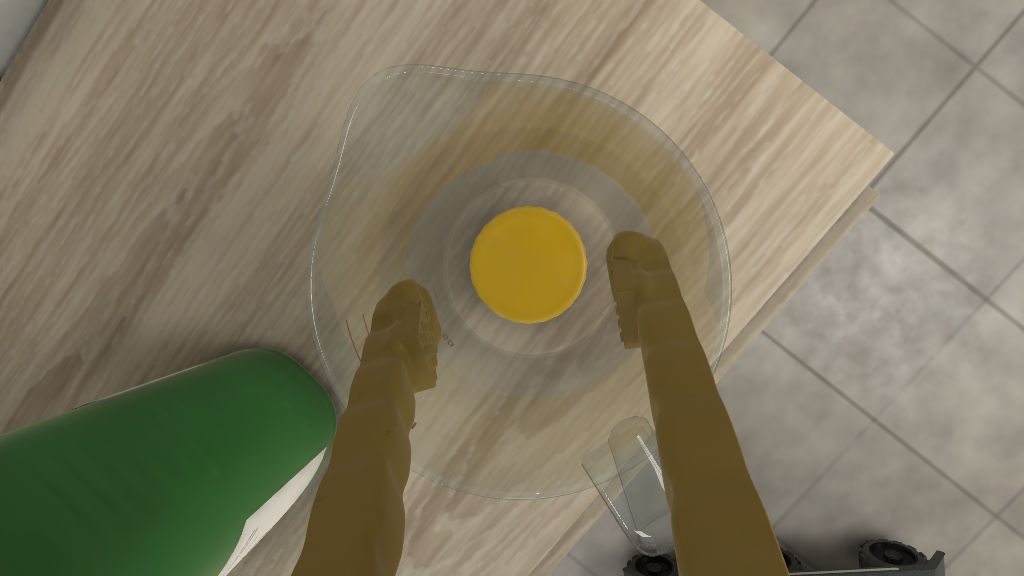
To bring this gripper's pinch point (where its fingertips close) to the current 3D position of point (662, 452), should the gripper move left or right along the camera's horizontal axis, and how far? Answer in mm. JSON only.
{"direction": "right", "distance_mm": 21}

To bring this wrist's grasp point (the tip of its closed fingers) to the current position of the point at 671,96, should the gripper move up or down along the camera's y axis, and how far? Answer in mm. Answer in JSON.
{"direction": "up", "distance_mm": 104}

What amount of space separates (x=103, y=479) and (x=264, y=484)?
0.227 feet

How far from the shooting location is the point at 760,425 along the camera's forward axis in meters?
1.097

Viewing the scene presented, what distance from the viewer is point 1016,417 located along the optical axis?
3.463 ft

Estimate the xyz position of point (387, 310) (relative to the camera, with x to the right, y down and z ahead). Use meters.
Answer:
(-0.040, 0.007, 0.161)

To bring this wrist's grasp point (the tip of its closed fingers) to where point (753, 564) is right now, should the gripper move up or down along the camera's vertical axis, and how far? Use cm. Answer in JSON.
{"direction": "down", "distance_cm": 3.1}

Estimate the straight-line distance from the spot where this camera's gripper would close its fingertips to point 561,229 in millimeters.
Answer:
75

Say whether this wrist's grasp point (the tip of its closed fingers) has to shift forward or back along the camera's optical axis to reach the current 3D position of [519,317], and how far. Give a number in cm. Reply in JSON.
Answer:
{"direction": "forward", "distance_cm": 7.1}

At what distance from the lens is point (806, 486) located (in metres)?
1.101

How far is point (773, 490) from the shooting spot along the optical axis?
1108 mm

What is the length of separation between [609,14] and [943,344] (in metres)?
1.184

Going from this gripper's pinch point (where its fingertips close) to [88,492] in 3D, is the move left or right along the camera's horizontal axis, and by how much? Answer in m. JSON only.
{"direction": "left", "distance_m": 0.131}

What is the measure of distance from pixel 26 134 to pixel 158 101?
0.086 metres

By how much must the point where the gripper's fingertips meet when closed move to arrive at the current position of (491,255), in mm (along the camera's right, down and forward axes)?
(-13, -17, 69)

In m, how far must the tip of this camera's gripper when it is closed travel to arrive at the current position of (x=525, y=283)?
0.069

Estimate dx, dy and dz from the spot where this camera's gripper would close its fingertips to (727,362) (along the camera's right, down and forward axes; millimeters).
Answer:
(125, 43, 127)

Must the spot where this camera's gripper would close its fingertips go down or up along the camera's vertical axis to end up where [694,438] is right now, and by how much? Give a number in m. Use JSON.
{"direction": "down", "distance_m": 0.023}

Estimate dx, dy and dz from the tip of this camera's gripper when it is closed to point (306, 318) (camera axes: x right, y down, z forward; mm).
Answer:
(-124, 17, 125)

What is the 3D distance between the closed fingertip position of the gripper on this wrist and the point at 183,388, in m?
0.157
